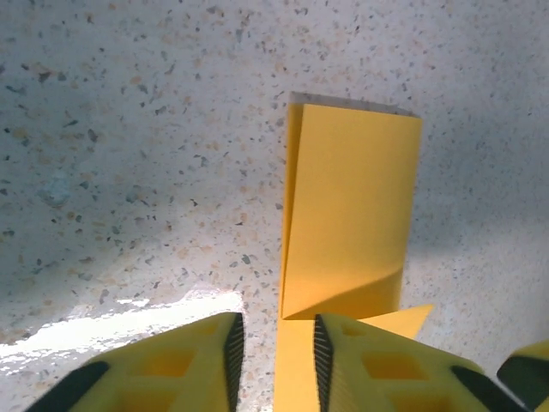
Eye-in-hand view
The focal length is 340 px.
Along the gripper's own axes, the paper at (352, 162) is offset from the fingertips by 36 millimeters to the right, 16 millimeters up and 90 millimeters forward.
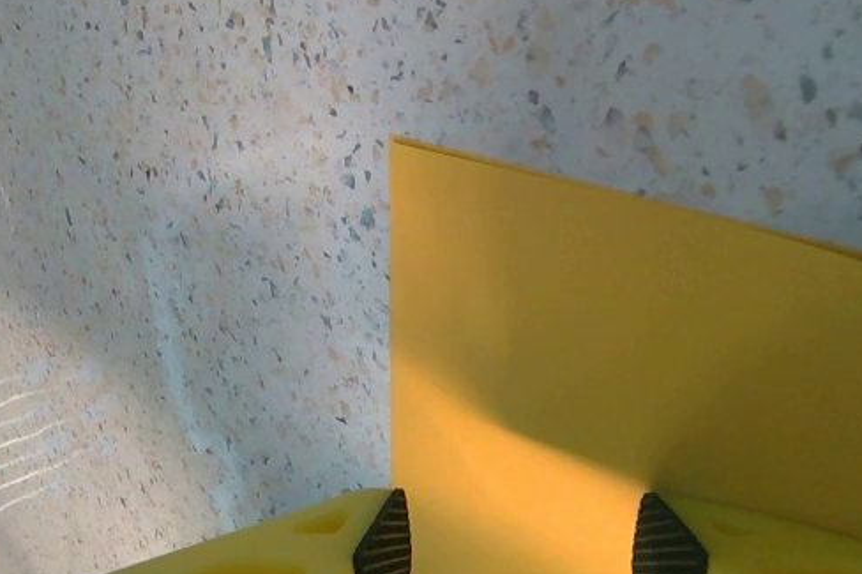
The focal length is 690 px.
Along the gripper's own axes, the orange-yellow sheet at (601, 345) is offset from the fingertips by 9 millimeters to the right, 24 millimeters up and 7 millimeters forward.
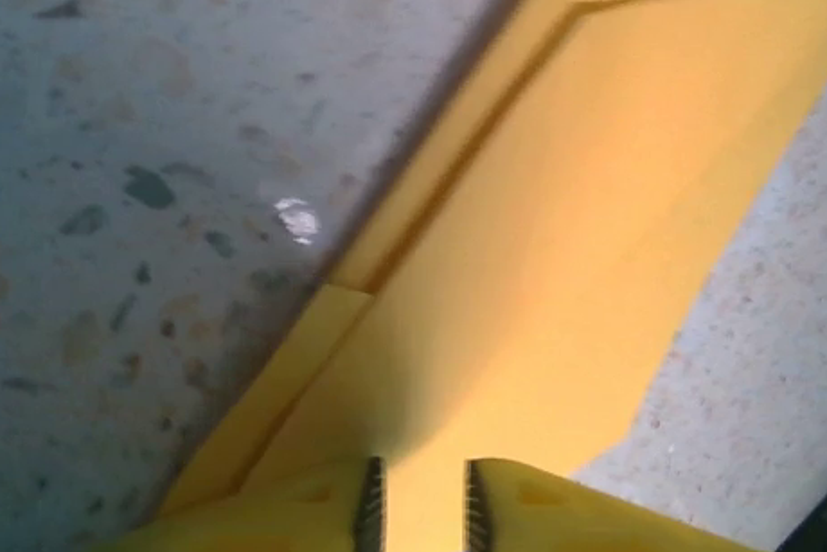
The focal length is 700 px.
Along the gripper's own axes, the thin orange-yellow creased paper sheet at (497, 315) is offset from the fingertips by 10 millimeters to the right, 17 millimeters up and 17 millimeters forward.
